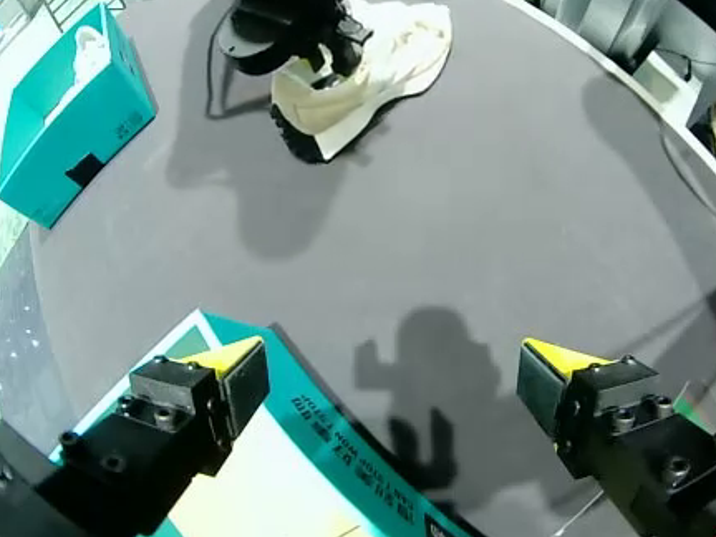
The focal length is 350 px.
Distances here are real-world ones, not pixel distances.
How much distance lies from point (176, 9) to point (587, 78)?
86.9 centimetres

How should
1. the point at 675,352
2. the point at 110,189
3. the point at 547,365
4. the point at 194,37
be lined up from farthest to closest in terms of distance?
the point at 194,37, the point at 110,189, the point at 675,352, the point at 547,365

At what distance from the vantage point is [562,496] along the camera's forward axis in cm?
27.2

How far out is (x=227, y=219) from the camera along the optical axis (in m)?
0.40

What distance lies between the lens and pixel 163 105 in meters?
0.47

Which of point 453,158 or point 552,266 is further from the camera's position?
point 453,158

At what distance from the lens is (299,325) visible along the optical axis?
1.172ft

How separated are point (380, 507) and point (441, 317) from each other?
0.641 ft

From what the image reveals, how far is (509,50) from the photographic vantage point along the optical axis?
41.5cm

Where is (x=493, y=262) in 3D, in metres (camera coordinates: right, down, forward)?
(0.139, -0.004, 0.346)

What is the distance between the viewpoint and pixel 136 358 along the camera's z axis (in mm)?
372

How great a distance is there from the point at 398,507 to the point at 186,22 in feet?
2.80

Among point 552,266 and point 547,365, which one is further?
point 552,266

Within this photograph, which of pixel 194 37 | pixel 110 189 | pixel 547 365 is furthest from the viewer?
pixel 194 37

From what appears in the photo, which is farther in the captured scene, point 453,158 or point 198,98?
point 198,98

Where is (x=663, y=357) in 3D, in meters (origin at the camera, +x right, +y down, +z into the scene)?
(0.347, 0.122, 0.285)

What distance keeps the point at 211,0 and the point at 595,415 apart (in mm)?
870

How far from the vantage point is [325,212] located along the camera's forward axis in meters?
0.38

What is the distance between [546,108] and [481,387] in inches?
14.21

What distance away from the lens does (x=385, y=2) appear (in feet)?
1.55

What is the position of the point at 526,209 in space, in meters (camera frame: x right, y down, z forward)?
(0.186, -0.063, 0.354)

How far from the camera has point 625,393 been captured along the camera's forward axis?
59mm

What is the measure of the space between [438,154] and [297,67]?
191mm
